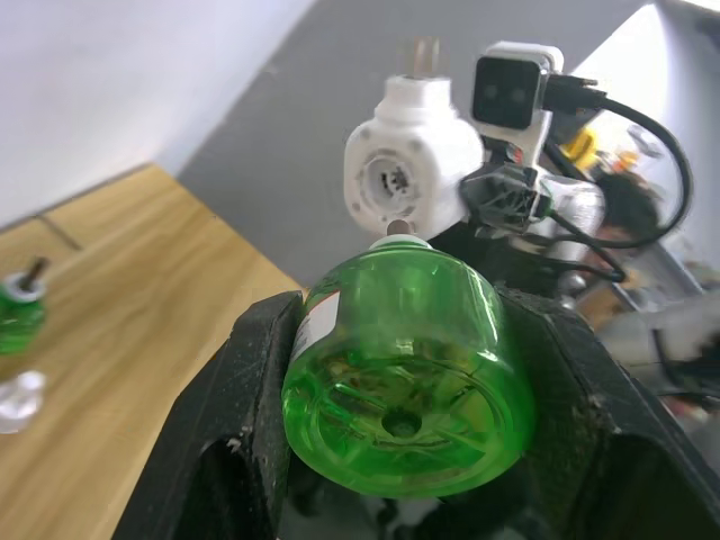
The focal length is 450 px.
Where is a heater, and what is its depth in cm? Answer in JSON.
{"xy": [413, 168], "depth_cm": 18.8}
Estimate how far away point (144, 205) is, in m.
0.522
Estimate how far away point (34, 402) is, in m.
0.267
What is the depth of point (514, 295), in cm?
8.9
